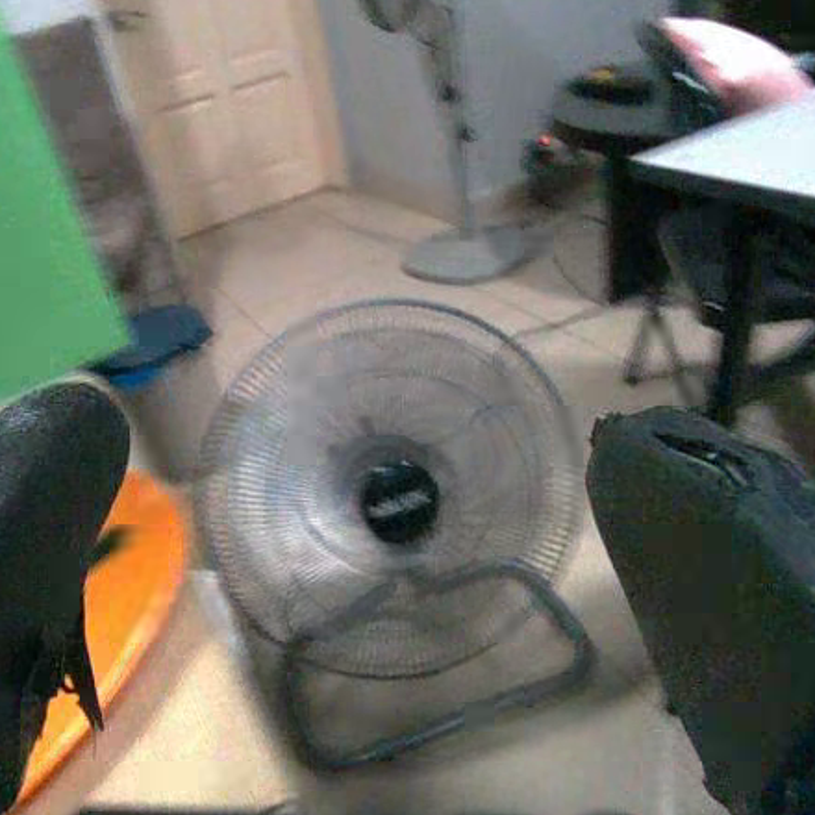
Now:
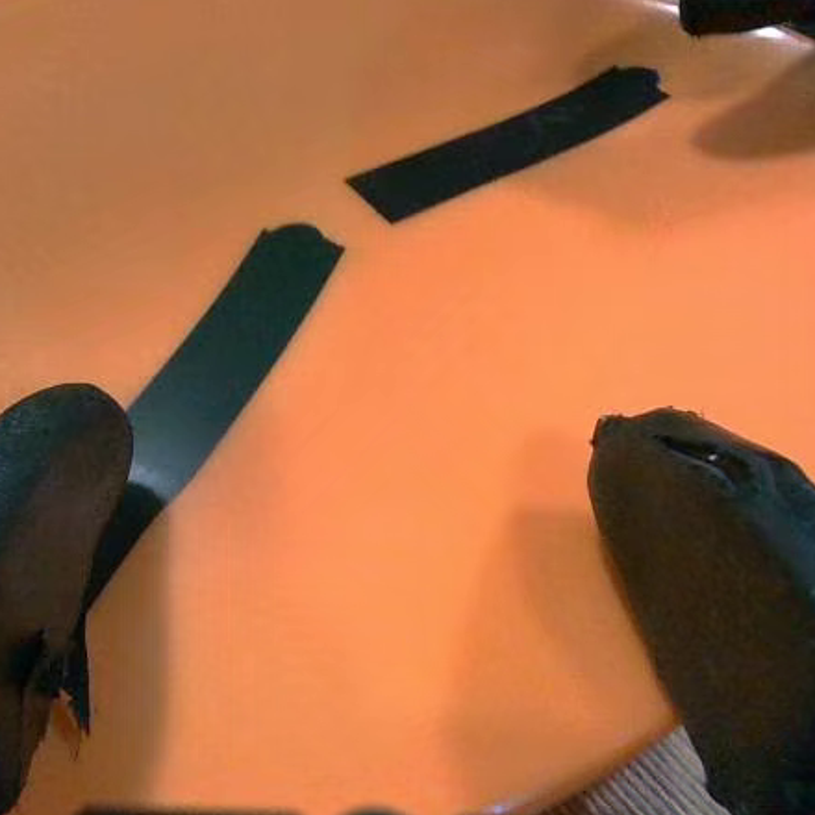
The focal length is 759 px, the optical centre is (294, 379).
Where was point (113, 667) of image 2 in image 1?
out of view
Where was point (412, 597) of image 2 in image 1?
out of view
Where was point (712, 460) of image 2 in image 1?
on the gripper
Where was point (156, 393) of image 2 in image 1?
out of view
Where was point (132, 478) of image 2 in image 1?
out of view
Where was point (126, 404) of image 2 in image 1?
out of view
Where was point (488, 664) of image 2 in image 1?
out of view
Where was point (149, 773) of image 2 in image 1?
out of view
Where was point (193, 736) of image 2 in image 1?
out of view
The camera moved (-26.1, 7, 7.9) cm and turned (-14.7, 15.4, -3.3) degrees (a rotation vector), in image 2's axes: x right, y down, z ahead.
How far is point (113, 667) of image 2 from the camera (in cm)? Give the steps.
Match in image 1: out of view, so can't triangulate
Depth ≈ 9.4 cm
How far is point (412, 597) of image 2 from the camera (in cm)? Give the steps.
Match in image 1: out of view, so can't triangulate
Depth ≈ 10.1 cm
